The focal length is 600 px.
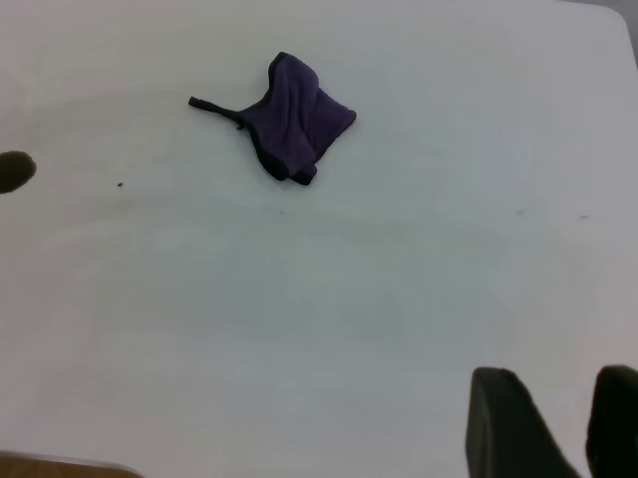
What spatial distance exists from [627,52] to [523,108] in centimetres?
15.7

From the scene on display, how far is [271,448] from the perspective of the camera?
0.45 meters

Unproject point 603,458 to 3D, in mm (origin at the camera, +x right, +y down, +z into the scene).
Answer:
(59, 44, 124)

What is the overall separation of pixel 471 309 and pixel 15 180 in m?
0.42

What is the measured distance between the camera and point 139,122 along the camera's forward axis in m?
0.60

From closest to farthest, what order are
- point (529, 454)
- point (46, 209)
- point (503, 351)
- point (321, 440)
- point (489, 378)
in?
point (529, 454)
point (489, 378)
point (321, 440)
point (503, 351)
point (46, 209)

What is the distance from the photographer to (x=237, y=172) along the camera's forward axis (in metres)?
0.57

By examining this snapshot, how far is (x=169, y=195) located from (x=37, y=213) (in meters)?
0.12

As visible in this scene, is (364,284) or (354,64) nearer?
(364,284)

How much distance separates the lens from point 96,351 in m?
0.48

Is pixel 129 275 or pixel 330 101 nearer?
pixel 129 275

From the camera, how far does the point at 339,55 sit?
65.7 centimetres

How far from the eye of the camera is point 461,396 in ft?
1.54

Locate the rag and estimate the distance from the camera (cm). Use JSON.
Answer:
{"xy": [296, 121], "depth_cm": 58.6}

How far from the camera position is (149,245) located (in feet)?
1.73

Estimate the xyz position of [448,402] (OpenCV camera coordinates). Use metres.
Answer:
(0.103, 0.122, 0.466)

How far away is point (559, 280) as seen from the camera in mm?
524

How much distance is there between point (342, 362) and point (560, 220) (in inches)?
9.65
